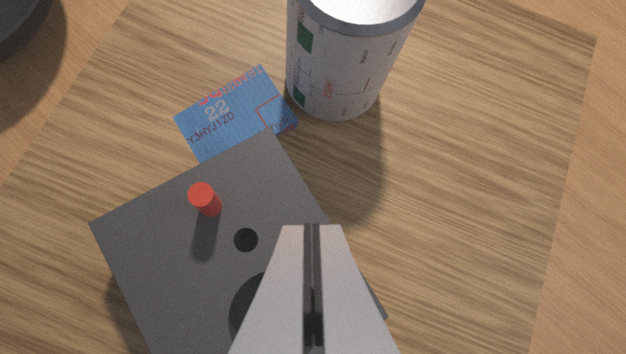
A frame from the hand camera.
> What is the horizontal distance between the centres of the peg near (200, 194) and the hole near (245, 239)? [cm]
about 2.8 cm
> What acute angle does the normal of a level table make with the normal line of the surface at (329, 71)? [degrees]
about 90°
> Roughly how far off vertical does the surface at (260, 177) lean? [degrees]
about 90°
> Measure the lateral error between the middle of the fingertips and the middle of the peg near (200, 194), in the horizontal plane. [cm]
about 5.7 cm
